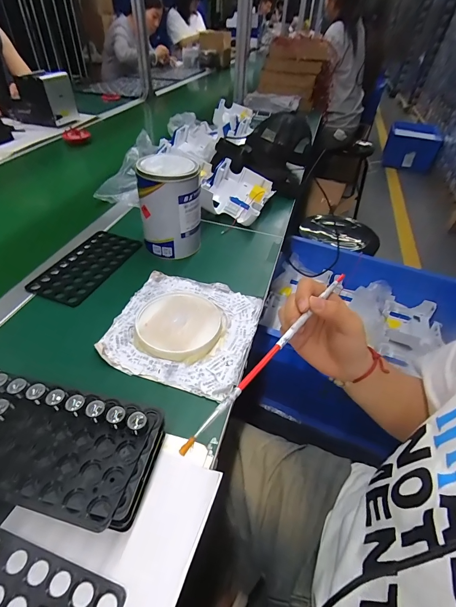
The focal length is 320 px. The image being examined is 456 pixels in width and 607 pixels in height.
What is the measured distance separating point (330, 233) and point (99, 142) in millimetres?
1127

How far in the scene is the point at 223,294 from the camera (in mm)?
527

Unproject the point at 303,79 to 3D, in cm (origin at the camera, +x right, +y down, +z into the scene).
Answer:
(33.2, -98.4, 141.4)

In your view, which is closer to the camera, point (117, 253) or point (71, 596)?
point (71, 596)

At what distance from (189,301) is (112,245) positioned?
8.96 inches

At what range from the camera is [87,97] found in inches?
57.51

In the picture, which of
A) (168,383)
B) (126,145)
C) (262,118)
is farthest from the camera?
(126,145)

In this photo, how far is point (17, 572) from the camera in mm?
264

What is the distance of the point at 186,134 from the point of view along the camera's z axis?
979 millimetres

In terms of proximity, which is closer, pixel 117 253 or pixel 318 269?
pixel 117 253

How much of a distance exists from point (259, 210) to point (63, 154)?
122.4 cm

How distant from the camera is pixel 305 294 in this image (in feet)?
1.025

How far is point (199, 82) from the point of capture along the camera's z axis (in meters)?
2.236

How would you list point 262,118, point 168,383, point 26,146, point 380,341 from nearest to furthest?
point 168,383 → point 380,341 → point 26,146 → point 262,118

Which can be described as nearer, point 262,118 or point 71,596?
point 71,596

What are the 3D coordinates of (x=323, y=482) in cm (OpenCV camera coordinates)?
(13.5, 25.5, 45.7)

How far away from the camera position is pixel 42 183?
1.546m

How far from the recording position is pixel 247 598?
2.171 feet

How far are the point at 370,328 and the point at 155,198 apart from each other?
59.6cm

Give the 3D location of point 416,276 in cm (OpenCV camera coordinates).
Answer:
(51.9, -7.4, 88.6)

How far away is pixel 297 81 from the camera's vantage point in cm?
144.9

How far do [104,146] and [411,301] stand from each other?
1.445 meters

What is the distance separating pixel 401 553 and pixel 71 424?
312 mm
